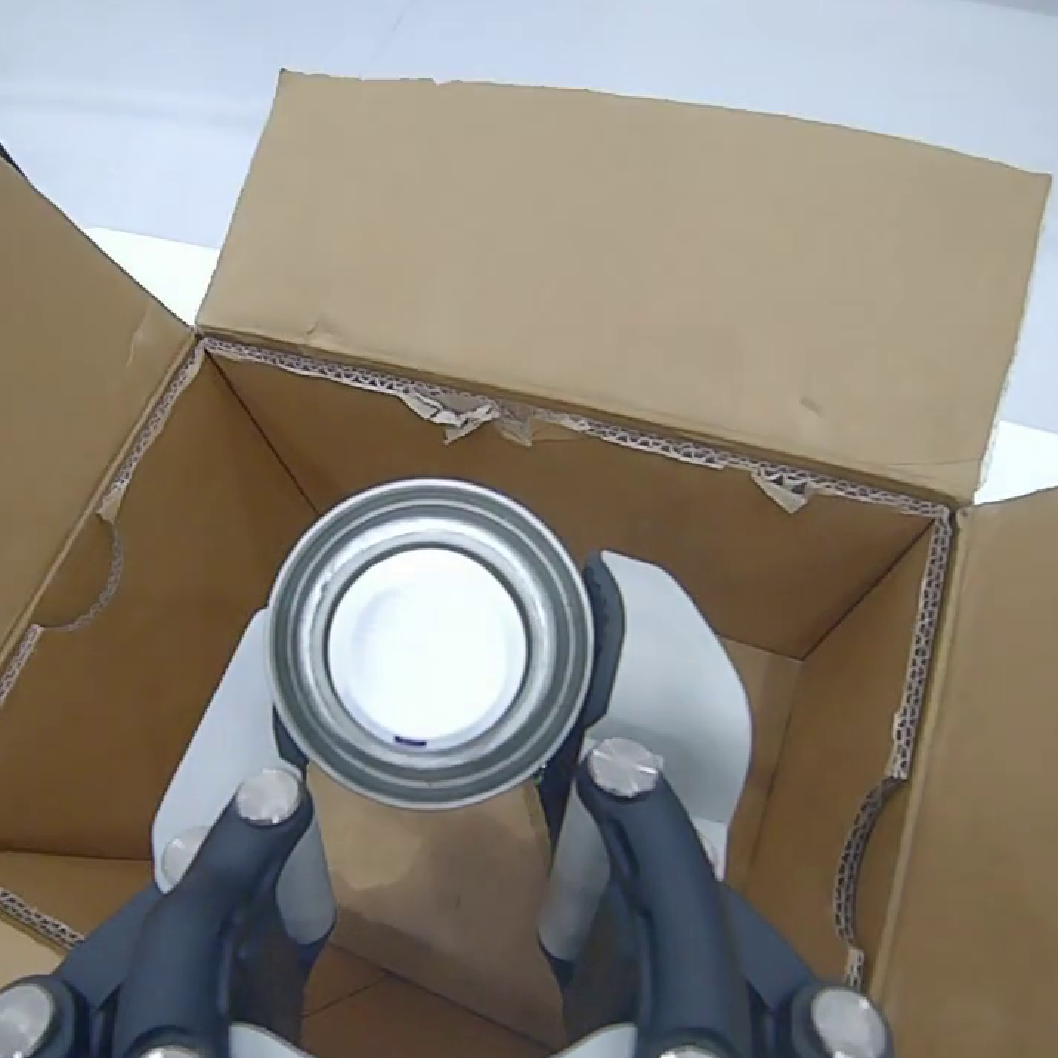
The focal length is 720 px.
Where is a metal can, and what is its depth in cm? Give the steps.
Position in the image: (430, 618)
Edge pixels: (430, 479), (430, 809)
Size in pixels = 809 - 479 = 330 px
Real size ~ 4.2 cm
Depth = focal length * real size / size in pixels = 720 * 4.2 / 330 = 9.2 cm
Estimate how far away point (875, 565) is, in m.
0.269
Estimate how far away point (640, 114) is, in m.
0.264
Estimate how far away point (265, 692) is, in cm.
10.1
